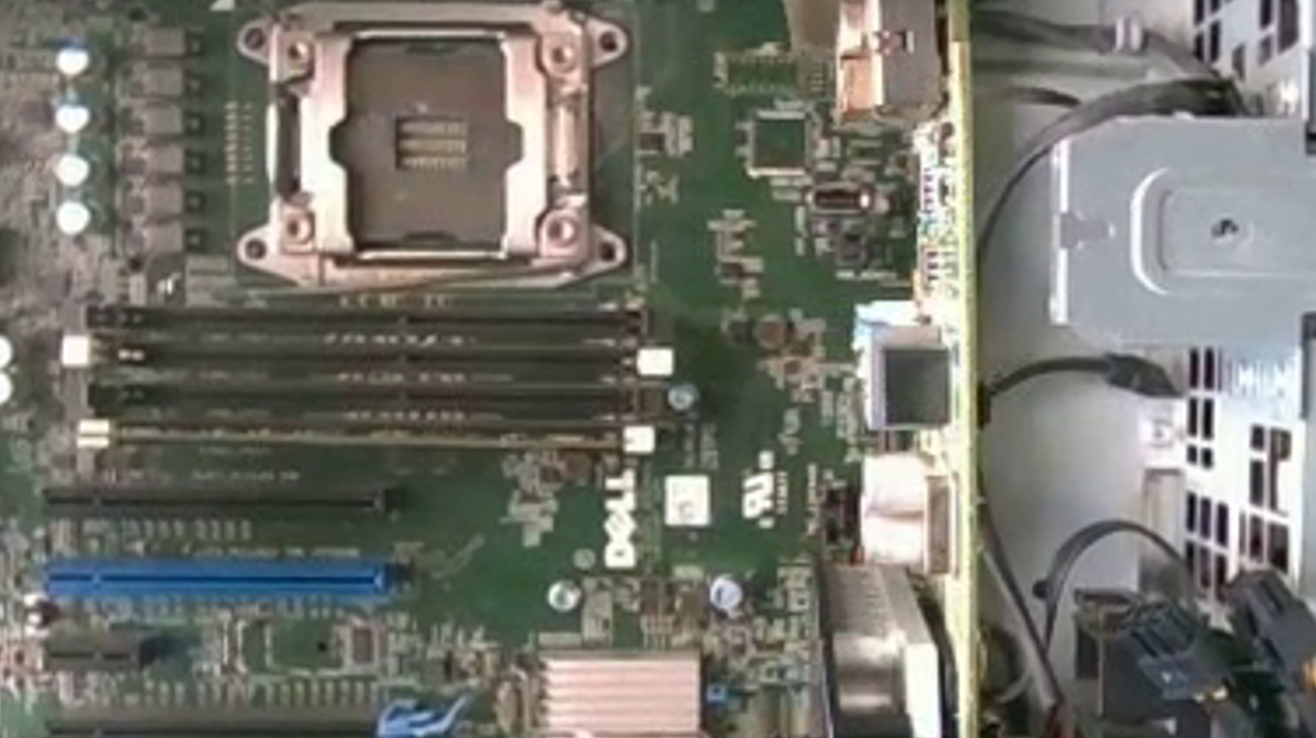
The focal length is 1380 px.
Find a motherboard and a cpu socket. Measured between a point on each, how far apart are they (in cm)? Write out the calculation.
Motherboard: pixel (369, 246), depth ≈ 36.4 cm
Cpu socket: pixel (425, 124), depth ≈ 36.5 cm
Offset in the image plane ≈ 3.6 cm
Depth offset = 36.5 − 36.4 = 0.1 cm
Straight-line distance = √(offset in the image plane² + depth offset²) = √(3.6² + 0.1²) = 3.6 cm
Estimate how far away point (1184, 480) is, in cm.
38.5
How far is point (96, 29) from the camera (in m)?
0.363
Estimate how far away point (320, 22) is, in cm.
36.3
